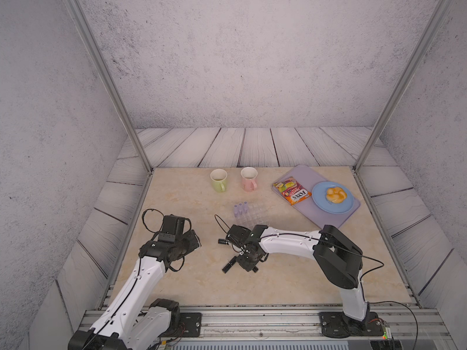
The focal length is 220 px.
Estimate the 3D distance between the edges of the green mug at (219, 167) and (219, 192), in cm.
12.5
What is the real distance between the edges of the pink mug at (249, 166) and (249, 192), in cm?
12.8
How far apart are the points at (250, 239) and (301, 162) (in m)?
0.727
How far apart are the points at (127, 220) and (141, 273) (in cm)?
63.0
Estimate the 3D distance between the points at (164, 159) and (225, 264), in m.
0.683
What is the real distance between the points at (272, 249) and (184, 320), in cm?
42.3
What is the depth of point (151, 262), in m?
0.534
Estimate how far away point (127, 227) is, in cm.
105.3
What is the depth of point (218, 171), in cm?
108.4
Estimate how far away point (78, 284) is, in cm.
71.5
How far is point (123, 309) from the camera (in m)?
0.439
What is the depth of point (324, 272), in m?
0.521
